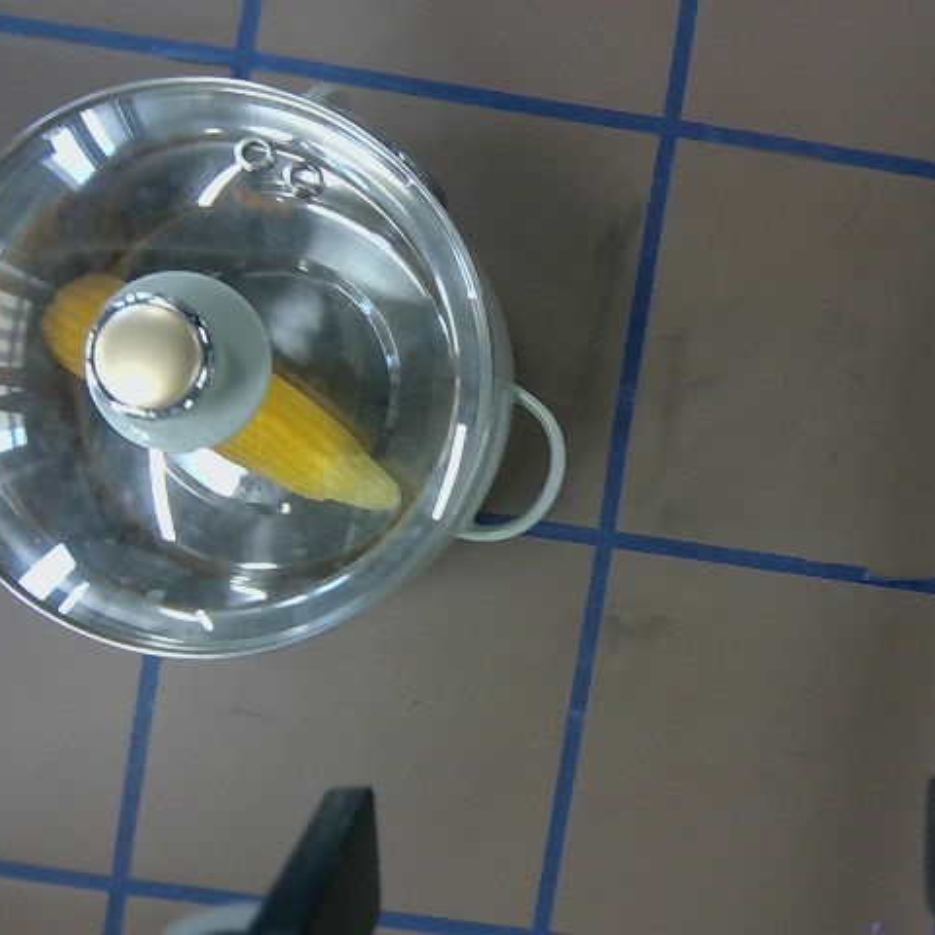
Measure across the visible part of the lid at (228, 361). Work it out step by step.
Actual size ~ 23.6 cm
Edges: (228, 80), (228, 653)
Apparent size = 653 - 80 = 573 px
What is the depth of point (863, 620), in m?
0.526
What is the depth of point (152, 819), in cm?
51.4
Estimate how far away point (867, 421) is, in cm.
52.2
